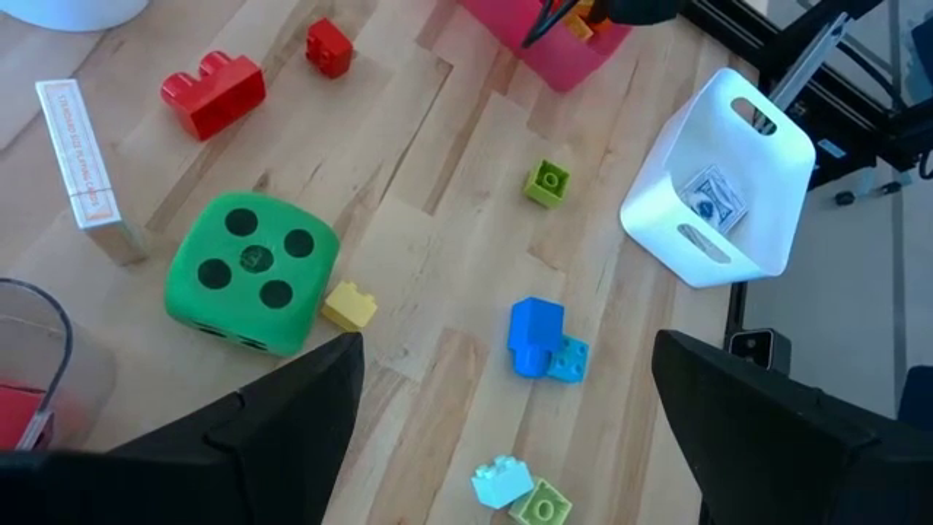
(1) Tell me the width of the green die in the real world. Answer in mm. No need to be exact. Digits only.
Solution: 78
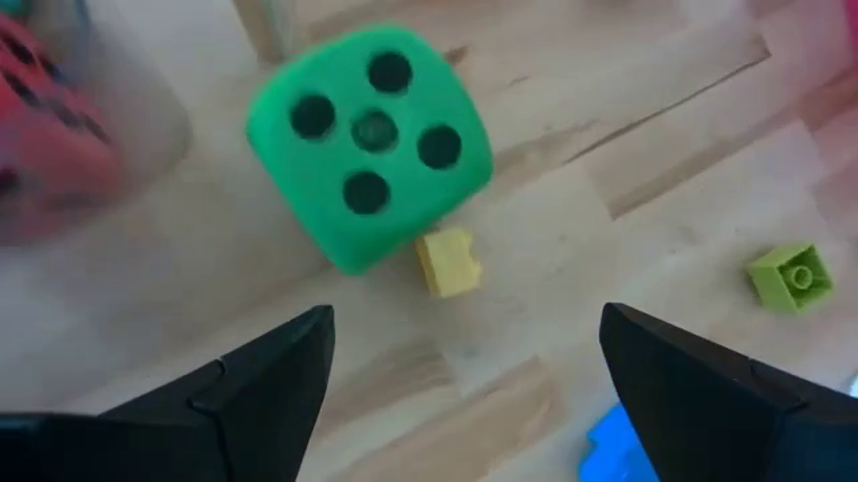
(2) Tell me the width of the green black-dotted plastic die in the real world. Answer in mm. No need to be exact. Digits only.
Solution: 78
